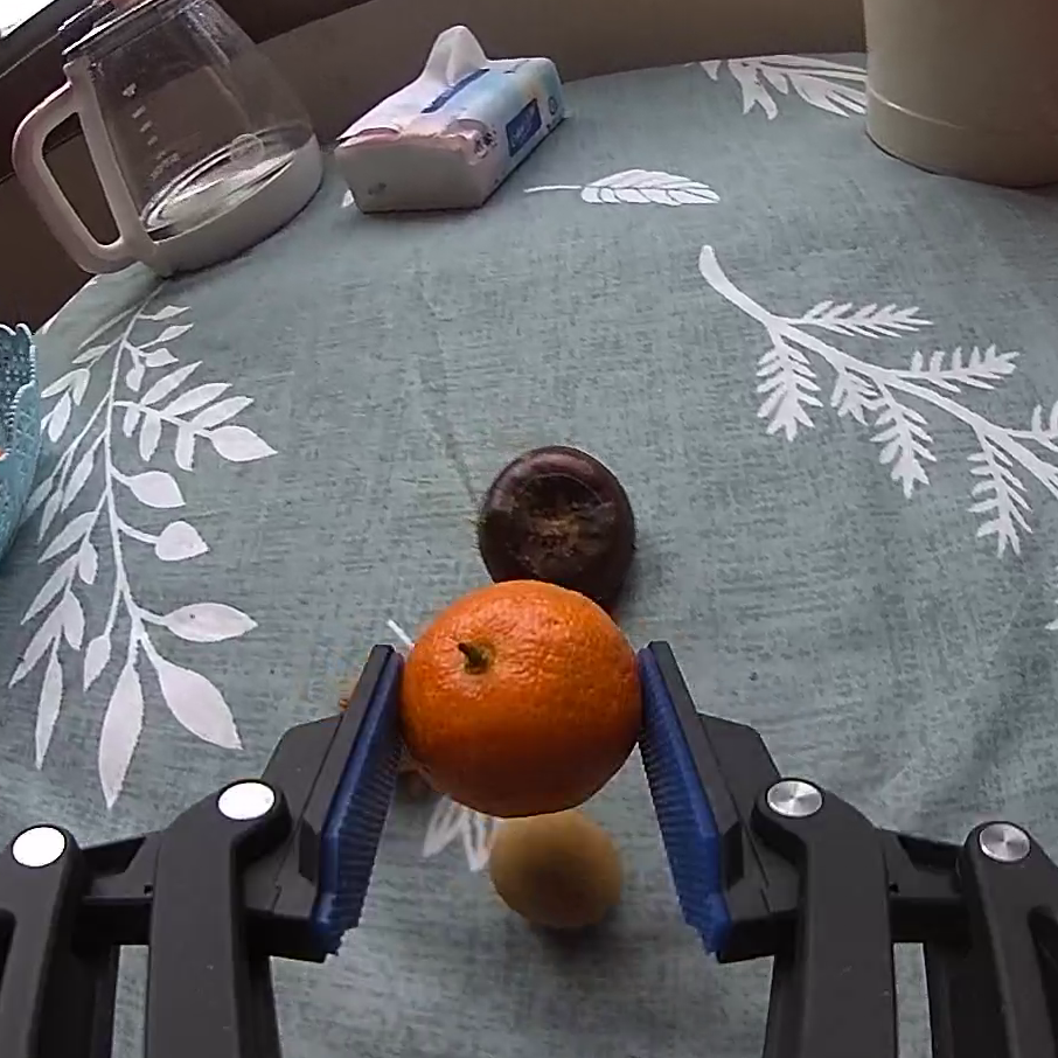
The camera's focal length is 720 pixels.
If they were exactly equal in size, which would fill less of the frame: the oval orange fruit at (523, 702) or the tissue pack?
=> the tissue pack
If the true camera distance of the dark round fruit at (556, 513) were mistakenly recorded as the distance of the tissue pack, would the recorded value for the tissue pack be too low or too high?
=> too low
If someone said the dark round fruit at (556, 513) is farther from the camera than the oval orange fruit at (523, 702), would they be wrong or right?
=> right
With a gradient filter shading the upper part of the frame, which of the dark round fruit at (556, 513) or the oval orange fruit at (523, 702) receives heavier shading?
=> the dark round fruit
